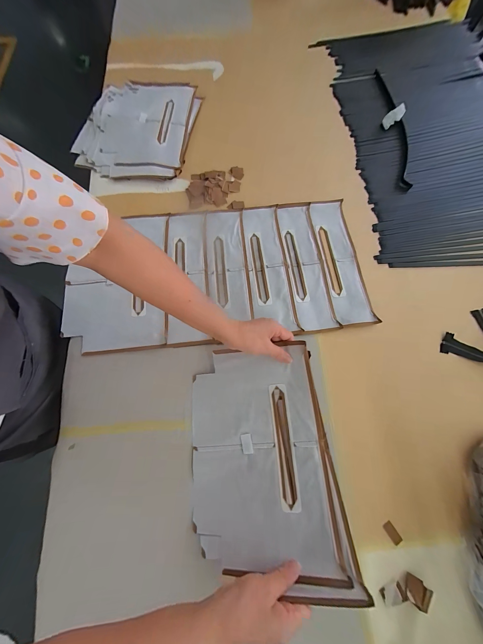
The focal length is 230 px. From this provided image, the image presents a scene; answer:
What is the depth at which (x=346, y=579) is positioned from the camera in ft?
0.98

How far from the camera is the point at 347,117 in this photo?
68.1 cm

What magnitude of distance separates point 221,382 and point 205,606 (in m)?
0.29

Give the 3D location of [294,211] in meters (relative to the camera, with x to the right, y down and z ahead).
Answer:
(0.139, -0.289, 0.597)

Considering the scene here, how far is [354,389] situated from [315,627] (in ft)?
1.24

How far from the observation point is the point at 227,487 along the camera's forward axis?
0.40 metres

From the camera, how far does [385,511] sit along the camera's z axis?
401mm

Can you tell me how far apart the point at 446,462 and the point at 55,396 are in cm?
81.8

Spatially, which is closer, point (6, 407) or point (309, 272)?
point (6, 407)

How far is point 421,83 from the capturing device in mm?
706

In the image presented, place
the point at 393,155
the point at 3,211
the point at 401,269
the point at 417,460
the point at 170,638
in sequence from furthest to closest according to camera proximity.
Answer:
1. the point at 393,155
2. the point at 401,269
3. the point at 417,460
4. the point at 170,638
5. the point at 3,211

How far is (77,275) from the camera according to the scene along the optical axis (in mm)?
482

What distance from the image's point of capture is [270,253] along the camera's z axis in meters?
0.55

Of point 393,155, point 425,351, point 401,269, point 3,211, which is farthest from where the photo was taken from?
point 393,155

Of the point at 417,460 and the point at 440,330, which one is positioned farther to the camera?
the point at 440,330

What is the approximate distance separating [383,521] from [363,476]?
0.07 metres

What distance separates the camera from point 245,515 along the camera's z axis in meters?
0.38

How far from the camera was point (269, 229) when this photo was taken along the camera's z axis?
573 millimetres

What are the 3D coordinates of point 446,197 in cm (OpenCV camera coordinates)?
(53.8, -32.8, 59.8)

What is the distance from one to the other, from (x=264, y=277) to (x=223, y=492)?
437mm

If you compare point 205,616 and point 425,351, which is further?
point 425,351

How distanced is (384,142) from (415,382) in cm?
67.1

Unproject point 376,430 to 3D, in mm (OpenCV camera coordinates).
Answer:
(274, 220, 463)
